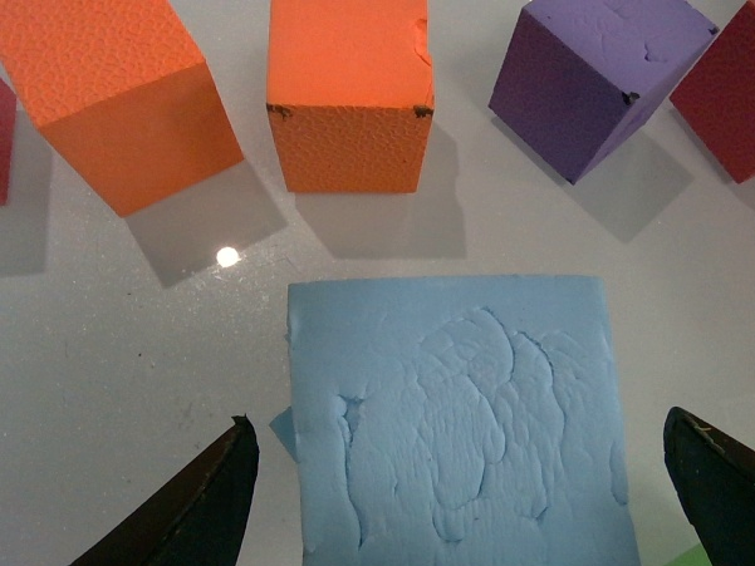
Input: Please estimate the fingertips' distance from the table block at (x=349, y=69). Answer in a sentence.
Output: Right now, the table block at (x=349, y=69) is 13.4 centimetres from the gripper tips.
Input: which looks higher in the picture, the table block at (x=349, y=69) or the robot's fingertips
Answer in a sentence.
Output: The table block at (x=349, y=69) is higher in the picture.
